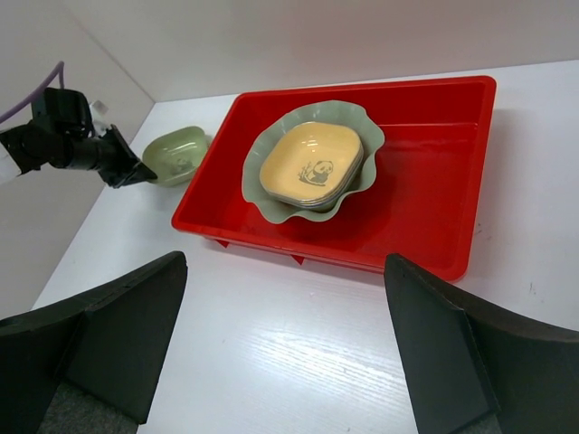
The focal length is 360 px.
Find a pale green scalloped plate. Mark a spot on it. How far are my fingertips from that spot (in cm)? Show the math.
Where the fingertips would meet: pixel (283, 260), depth ~ 14.9 cm
Pale green scalloped plate: pixel (361, 135), depth ~ 52.8 cm
Forward = object depth - fingertip depth = 52.8 - 14.9 = 37.9 cm
Right of the fingertips ~ 10.1 cm
Down from the fingertips ~ -13.7 cm
Straight-line distance = sqrt(forward**2 + right**2 + down**2) = sqrt(37.9**2 + 10.1**2 + (-13.7)**2) = 41.5 cm
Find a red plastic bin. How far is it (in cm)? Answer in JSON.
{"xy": [435, 181], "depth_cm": 50.1}
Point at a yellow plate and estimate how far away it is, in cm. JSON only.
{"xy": [313, 163], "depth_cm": 56.9}
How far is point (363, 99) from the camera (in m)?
0.56
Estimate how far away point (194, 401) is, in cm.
48.4
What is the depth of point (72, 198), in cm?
78.8
